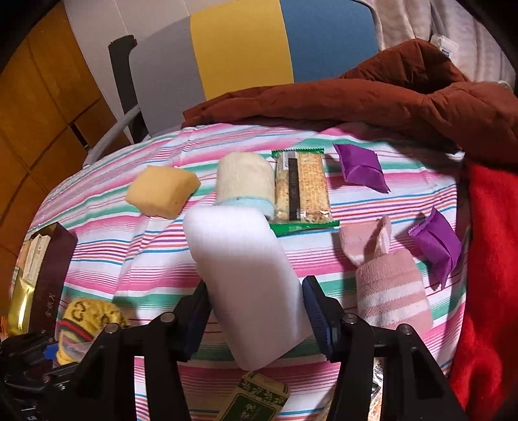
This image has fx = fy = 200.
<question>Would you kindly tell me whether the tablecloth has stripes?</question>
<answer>Yes, it does.</answer>
<question>Can the hand, opened 64 millimetres, get around the white foam block at 242,285?</question>
<answer>yes</answer>
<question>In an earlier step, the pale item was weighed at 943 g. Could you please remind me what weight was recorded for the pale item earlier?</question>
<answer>The recorded weight was 943 g.</answer>
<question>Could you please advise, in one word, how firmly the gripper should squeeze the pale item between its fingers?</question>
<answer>Gently</answer>
<question>Where along the depth axis is the white foam block at 242,285, counting from the camera? Tell me briefly.</question>
<answer>Depth: 101 millimetres.</answer>
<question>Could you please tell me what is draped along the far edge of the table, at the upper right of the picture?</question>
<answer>It is a bunched-up piece of dark brown cloth.</answer>
<question>Distance of the object at 242,181 from the lens? Answer in a sentence.</question>
<answer>The camera is 164 millimetres from the object at 242,181.</answer>
